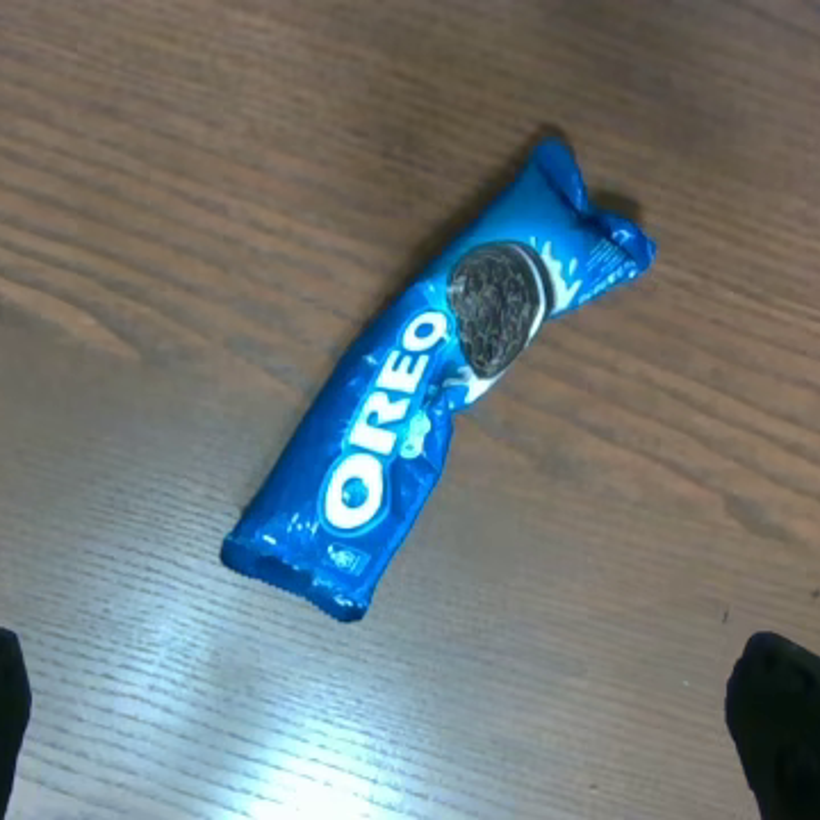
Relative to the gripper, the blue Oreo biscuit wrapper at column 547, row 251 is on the right.
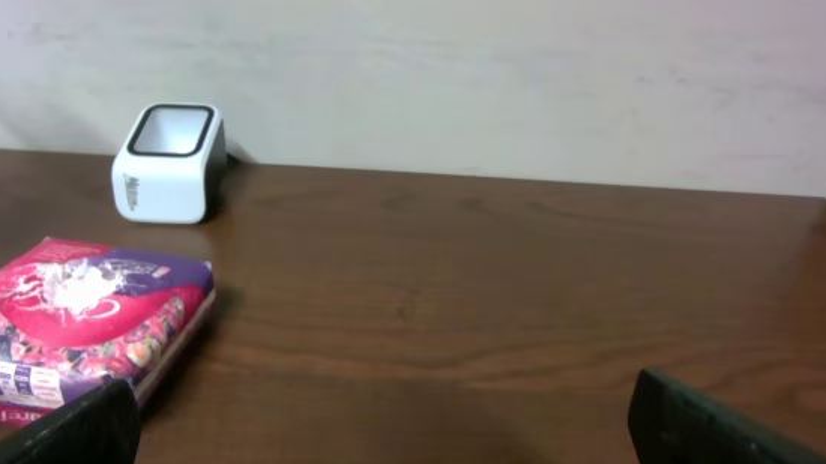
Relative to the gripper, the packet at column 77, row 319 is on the left.
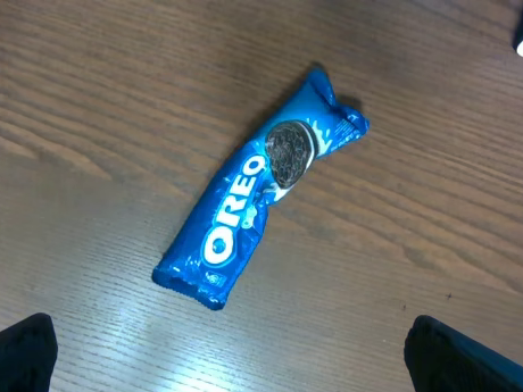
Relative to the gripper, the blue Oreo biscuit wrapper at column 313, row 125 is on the right.
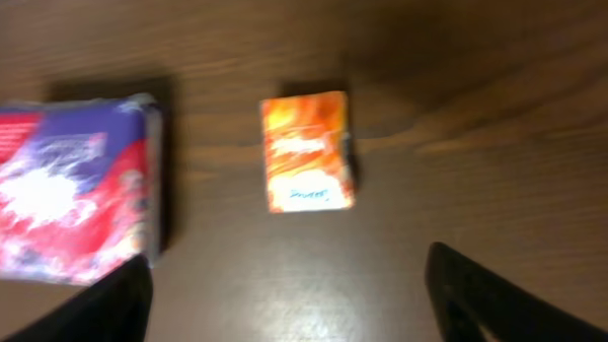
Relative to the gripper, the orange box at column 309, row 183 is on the right.
